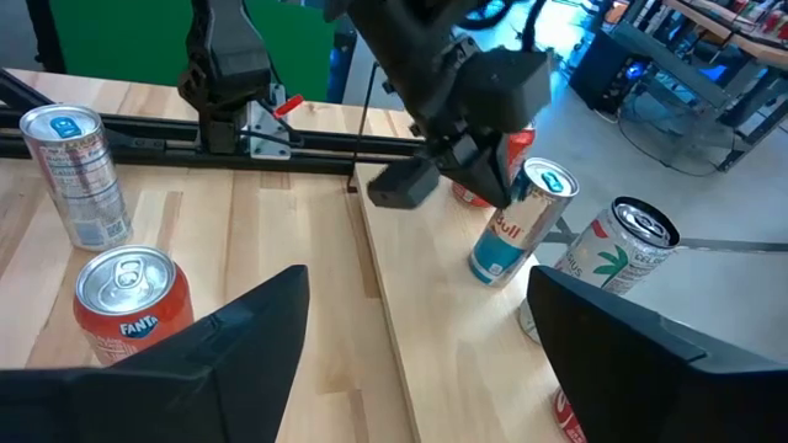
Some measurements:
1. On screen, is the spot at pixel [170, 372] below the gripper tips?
Yes.
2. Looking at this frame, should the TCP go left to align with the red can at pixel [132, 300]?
Yes
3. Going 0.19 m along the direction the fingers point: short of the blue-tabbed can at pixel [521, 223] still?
Yes
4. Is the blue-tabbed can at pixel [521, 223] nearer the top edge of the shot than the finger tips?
Yes.
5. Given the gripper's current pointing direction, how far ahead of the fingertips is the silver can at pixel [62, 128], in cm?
22.1 cm more.
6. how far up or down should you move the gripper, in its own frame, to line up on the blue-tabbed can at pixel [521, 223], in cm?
Go 7.7 cm down.
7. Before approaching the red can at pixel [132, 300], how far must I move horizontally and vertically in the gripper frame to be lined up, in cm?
Move 17.0 cm left and 7.8 cm down.
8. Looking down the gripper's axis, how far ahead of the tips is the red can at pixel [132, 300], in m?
Roughly 0.114 m ahead of the tips.
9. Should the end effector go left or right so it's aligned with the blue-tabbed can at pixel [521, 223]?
I'm going with right.
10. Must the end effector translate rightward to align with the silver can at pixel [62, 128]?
No
